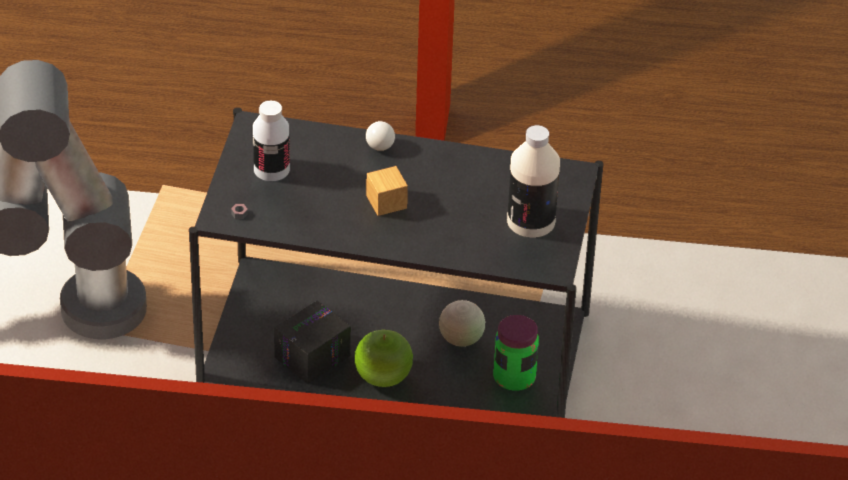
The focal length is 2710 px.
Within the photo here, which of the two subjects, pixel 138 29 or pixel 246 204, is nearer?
pixel 246 204

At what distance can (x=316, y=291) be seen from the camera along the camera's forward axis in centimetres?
399.6

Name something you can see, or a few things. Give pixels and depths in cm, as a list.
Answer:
- bottle (533, 185): 360.8 cm

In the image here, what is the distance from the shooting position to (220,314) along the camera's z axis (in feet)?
13.034

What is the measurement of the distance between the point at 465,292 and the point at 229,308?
1.145 feet

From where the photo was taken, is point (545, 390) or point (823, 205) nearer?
point (545, 390)

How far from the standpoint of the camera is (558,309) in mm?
3981

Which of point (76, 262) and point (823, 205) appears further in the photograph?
point (823, 205)

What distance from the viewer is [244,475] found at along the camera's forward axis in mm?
3435

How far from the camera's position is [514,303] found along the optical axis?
13.084 feet

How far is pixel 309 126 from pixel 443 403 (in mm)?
436

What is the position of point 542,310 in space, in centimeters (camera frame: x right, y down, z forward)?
(17.4, 10.4, 397.9)

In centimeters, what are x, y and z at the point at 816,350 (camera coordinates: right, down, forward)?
(57.3, 16.1, 395.1)

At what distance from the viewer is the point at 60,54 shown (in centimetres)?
579.7

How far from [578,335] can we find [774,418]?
1.020 ft

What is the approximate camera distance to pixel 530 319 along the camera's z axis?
3.822m

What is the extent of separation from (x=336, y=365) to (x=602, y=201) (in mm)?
1710

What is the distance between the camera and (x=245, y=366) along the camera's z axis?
3883mm
